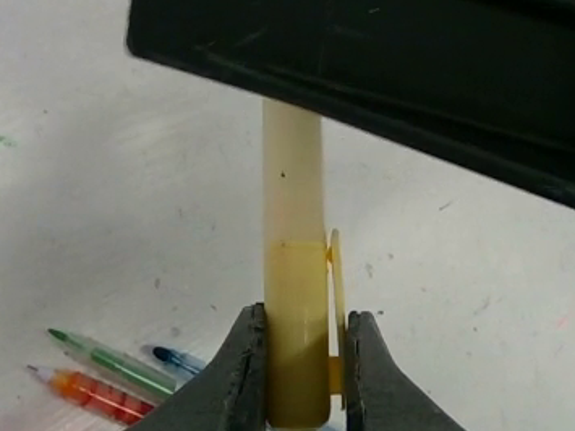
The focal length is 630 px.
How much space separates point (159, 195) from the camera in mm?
240

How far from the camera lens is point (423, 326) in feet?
0.994

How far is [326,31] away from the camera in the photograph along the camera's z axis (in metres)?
0.093

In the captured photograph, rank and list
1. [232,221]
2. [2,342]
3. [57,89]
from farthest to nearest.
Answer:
[232,221], [57,89], [2,342]

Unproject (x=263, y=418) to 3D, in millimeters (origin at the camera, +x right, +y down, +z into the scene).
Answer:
(-4, 38, 120)

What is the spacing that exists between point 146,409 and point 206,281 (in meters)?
0.051

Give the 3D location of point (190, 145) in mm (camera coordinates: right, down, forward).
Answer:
(-37, -27, 249)

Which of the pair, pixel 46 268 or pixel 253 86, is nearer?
pixel 253 86

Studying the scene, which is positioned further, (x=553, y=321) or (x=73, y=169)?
(x=553, y=321)

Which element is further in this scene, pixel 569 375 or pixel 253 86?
pixel 569 375

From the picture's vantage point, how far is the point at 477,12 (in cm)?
8.5

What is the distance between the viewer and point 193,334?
0.784 feet

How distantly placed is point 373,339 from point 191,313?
13.1cm

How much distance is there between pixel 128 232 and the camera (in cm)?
23.2

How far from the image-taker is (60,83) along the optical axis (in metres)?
0.227

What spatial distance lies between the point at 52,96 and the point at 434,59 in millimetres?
170

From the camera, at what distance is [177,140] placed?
24.7 centimetres

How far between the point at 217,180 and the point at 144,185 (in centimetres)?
3.0

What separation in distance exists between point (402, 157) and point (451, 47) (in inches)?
8.92

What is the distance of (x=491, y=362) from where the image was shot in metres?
0.325

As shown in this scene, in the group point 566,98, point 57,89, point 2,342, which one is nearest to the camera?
point 566,98

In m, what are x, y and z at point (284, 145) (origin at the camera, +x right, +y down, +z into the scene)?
(0.000, -0.016, 0.146)

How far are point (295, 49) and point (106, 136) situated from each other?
0.152m
